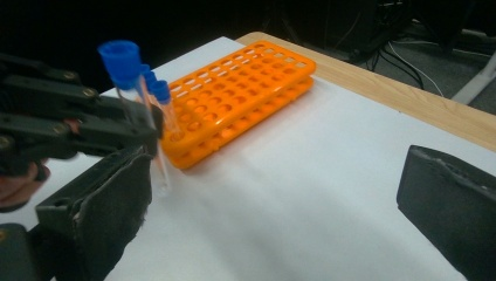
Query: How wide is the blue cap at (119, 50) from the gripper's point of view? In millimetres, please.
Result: ~16 millimetres
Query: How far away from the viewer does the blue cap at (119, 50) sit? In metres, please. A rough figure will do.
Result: ~0.12 metres
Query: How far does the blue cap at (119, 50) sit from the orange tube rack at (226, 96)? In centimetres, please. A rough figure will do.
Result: ~21 centimetres
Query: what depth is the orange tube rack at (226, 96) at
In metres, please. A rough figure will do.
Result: ~0.33 metres
